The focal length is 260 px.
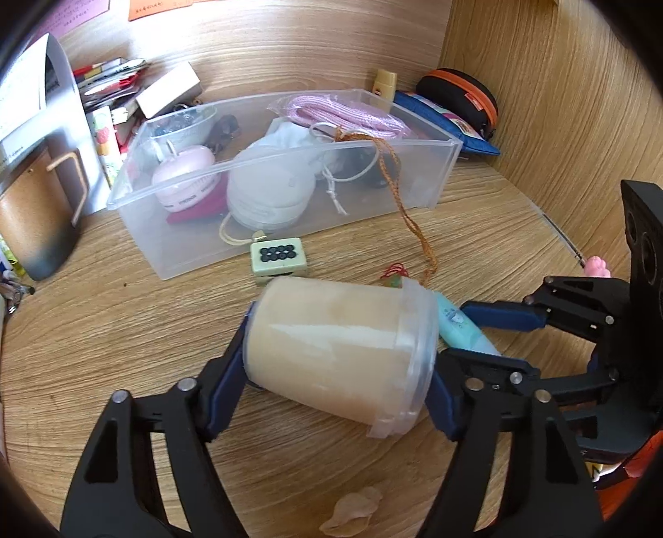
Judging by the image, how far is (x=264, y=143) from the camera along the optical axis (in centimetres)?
20.3

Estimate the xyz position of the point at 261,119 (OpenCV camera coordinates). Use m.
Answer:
(-0.074, -0.156, 0.227)

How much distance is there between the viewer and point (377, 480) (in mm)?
88

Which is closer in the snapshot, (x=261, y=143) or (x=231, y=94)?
(x=261, y=143)

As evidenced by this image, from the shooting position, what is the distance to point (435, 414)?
0.232 ft

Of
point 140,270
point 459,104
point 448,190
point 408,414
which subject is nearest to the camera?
point 408,414

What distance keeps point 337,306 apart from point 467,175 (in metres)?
0.313

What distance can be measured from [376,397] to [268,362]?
4.0cm

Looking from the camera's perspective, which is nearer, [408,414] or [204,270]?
[408,414]

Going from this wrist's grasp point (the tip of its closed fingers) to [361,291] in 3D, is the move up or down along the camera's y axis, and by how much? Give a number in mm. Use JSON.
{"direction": "up", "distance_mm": 26}

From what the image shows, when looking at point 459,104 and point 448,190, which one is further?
point 459,104

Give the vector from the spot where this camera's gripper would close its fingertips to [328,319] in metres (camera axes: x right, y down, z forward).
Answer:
(-0.001, -0.017, -0.046)

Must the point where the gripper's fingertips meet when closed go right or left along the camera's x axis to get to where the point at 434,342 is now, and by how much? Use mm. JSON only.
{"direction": "right", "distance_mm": 35}

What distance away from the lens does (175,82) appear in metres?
0.173

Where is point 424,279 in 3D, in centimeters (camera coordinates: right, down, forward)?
(6.5, 0.8, 17.1)

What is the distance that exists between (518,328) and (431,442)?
8.7 cm

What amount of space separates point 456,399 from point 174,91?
1.062 feet

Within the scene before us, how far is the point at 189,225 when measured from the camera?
0.414 feet

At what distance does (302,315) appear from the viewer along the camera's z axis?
0.288ft

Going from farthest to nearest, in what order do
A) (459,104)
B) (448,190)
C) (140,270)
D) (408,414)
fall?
(459,104) → (448,190) → (140,270) → (408,414)

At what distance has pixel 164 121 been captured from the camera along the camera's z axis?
6.91 inches

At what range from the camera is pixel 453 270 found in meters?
0.180

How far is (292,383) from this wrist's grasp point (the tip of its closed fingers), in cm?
4.9

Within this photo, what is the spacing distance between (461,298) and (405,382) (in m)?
0.116

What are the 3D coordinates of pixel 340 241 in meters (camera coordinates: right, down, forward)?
(0.007, -0.020, 0.186)

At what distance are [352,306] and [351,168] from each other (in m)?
0.099

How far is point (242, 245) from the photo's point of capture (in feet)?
0.527
